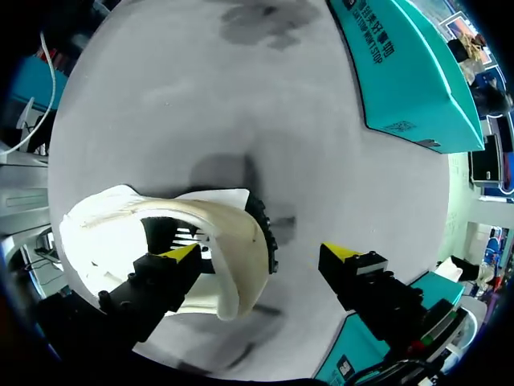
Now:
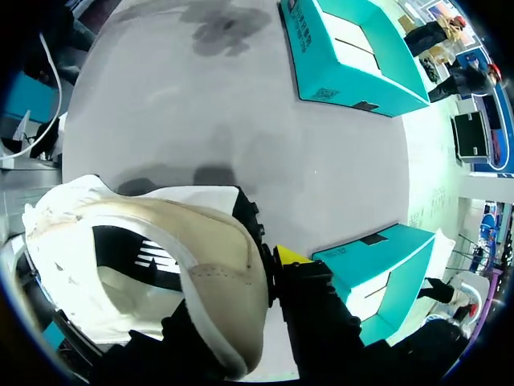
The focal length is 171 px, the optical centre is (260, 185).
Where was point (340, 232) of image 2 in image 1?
hidden
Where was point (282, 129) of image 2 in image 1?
[344, 169]
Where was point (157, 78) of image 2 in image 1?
[161, 71]
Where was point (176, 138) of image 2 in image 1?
[184, 170]
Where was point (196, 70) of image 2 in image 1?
[221, 63]
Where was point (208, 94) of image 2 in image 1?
[238, 102]
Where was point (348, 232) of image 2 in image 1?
hidden
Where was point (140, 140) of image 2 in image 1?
[132, 165]
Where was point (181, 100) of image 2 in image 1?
[195, 107]
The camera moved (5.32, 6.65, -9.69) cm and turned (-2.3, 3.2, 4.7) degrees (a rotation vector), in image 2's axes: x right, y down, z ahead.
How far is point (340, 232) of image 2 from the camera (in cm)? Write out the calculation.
Match in image 1: hidden, so can't triangulate
Estimated depth ~ 33.1 cm
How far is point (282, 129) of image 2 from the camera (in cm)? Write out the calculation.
Match in image 1: (344, 169)
Lens distortion: too large to triangulate
Estimated depth ~ 29.8 cm
